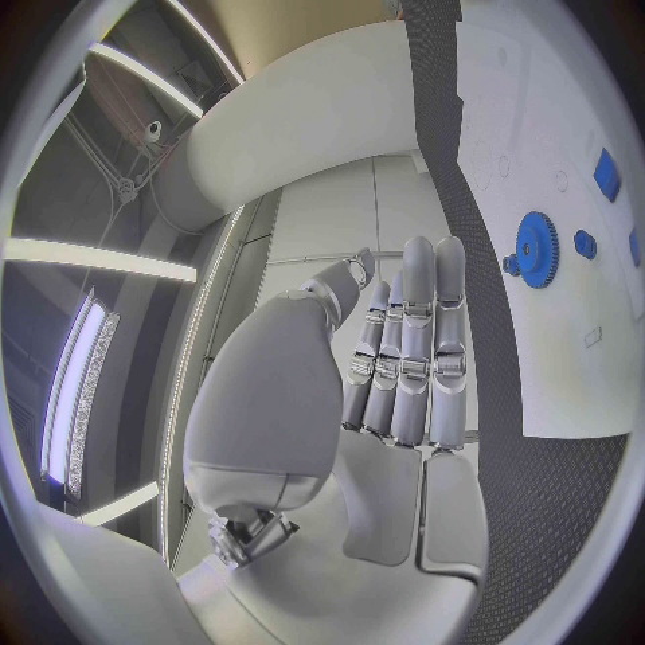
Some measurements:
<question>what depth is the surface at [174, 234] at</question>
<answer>145.7 centimetres, roughly.</answer>
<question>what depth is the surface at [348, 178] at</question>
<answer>139.8 centimetres, roughly.</answer>
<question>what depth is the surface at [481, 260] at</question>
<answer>23.8 centimetres, roughly.</answer>
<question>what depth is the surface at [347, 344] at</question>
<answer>99.4 centimetres, roughly.</answer>
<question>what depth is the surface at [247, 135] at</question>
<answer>88.3 centimetres, roughly.</answer>
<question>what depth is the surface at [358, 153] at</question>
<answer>100.7 centimetres, roughly.</answer>
